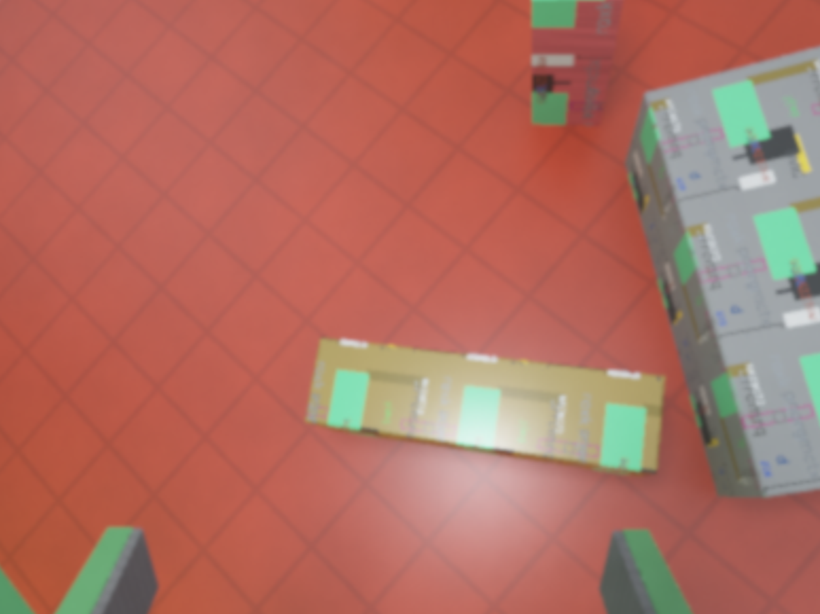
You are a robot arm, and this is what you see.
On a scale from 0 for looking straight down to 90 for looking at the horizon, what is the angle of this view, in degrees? ~20°.
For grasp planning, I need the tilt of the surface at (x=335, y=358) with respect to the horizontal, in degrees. ~0°.
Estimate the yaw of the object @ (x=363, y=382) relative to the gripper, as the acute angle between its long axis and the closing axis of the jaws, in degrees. ~9°.
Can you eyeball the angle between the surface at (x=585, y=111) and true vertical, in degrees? ~0°.
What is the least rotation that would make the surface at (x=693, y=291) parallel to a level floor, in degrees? ~89°.
